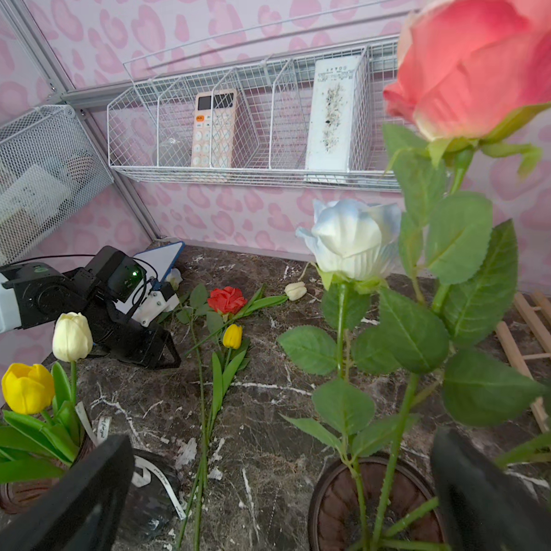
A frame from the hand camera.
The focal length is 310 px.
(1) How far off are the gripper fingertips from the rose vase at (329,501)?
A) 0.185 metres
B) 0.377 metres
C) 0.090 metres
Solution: A) 0.185 metres
